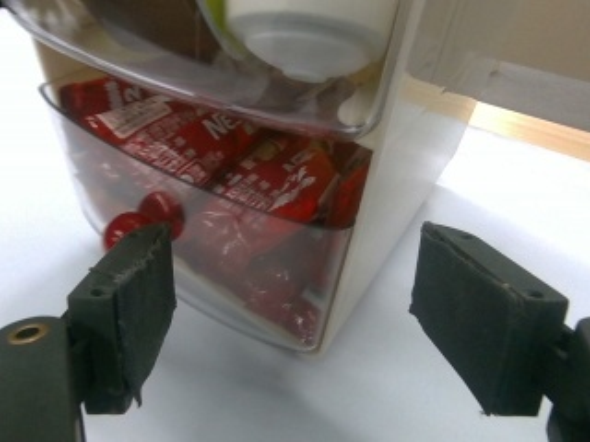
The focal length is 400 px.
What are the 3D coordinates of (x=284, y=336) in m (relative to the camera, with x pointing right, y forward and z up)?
(-0.004, 0.138, -0.040)

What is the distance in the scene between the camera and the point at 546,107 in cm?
178.1

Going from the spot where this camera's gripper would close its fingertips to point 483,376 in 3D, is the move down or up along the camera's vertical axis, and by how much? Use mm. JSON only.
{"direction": "down", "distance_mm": 22}

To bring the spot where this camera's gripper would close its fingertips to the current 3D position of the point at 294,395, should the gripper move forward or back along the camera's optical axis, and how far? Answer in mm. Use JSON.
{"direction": "forward", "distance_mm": 34}

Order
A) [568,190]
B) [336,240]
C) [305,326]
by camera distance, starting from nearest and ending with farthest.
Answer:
[336,240] → [305,326] → [568,190]

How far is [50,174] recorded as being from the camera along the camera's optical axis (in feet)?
0.729

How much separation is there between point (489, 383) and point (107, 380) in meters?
0.068

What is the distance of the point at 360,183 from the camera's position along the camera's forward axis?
0.092 meters

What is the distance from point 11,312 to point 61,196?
0.247 feet

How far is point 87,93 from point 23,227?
0.310 ft

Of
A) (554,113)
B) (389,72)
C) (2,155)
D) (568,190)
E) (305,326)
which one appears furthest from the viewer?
(554,113)

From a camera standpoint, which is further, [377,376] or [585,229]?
[585,229]

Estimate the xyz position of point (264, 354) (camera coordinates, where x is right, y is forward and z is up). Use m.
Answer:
(-0.012, 0.157, -0.053)

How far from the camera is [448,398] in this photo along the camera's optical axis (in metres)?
0.153

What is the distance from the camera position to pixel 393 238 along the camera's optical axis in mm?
179

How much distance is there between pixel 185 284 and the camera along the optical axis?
15.3 centimetres

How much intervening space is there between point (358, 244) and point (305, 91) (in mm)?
40

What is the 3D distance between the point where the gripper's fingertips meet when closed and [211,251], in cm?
3.2

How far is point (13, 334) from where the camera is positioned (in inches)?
2.35

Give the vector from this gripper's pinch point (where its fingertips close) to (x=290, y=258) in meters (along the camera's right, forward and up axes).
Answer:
(0.000, 0.002, -0.004)

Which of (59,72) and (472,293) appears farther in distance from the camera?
(59,72)

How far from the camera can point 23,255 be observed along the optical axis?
17.8 centimetres

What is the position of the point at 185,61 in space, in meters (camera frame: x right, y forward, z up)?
(-0.026, 0.091, 0.037)

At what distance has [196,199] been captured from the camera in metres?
0.121

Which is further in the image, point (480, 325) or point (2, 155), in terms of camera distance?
point (2, 155)

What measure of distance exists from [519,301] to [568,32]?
1672 millimetres
